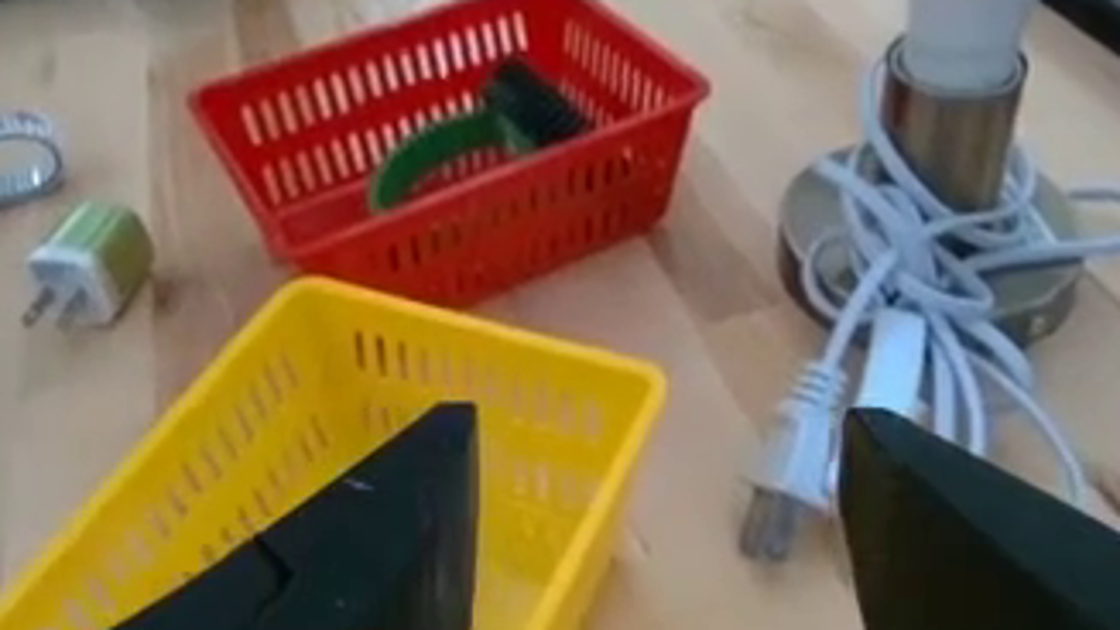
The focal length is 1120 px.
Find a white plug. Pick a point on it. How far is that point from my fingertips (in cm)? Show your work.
Where the fingertips would meet: at (665, 455), depth ~ 10.9 cm
White plug: at (90, 265), depth ~ 37.5 cm
Ahead = object depth - fingertip depth = 37.5 - 10.9 = 26.6 cm
Right of the fingertips ~ -16.8 cm
Down from the fingertips ~ -1.9 cm
Total distance = sqrt(ahead**2 + right**2 + down**2) = sqrt(26.6**2 + (-16.8)**2 + (-1.9)**2) = 31.5 cm
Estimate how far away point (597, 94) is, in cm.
43.2
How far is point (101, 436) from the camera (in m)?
0.349
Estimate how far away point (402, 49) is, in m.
0.423
